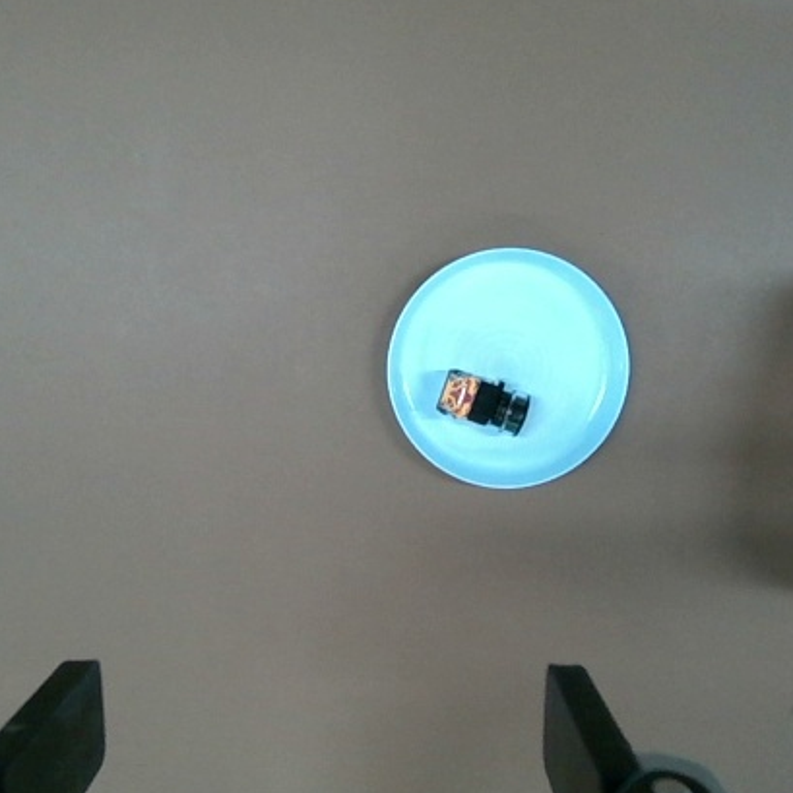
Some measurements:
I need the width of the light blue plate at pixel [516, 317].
18.6 cm

